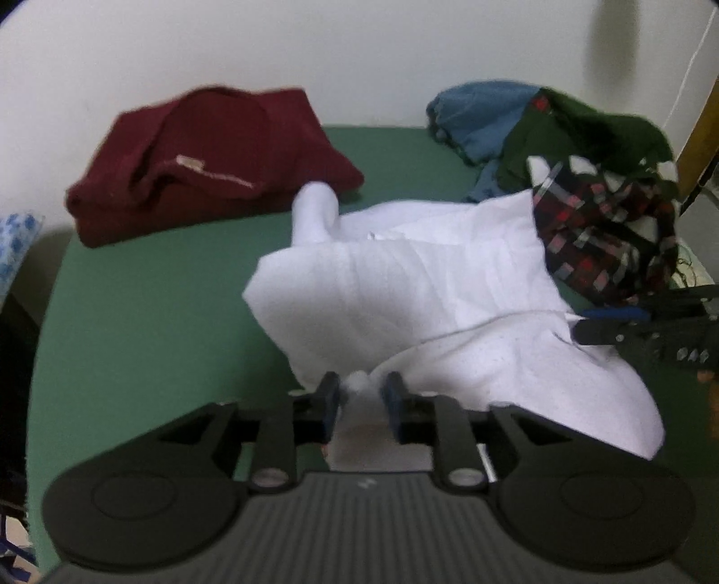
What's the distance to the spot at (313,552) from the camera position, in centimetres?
4.0

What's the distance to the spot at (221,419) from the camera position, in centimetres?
8.0

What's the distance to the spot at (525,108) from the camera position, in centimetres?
34.9

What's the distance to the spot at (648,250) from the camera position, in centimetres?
26.5

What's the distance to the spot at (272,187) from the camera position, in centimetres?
24.3

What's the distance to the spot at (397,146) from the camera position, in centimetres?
40.7

